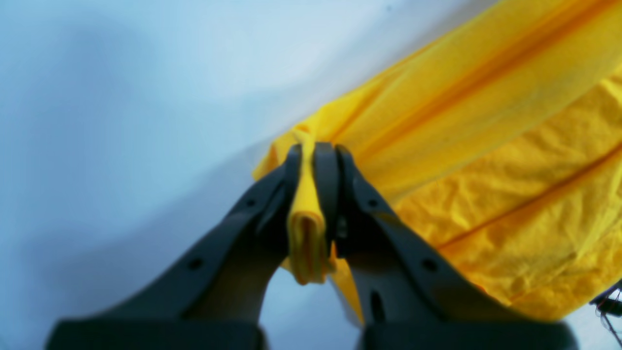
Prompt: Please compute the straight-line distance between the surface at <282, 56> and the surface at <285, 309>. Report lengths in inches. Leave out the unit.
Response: 7.3

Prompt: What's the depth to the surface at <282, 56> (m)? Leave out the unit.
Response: 0.159

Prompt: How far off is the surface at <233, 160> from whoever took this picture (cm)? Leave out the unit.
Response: 18.2

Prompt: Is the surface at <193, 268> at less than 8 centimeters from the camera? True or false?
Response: True.

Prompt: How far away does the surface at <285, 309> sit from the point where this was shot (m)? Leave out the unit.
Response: 0.211

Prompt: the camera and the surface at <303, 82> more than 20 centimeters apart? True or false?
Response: False.

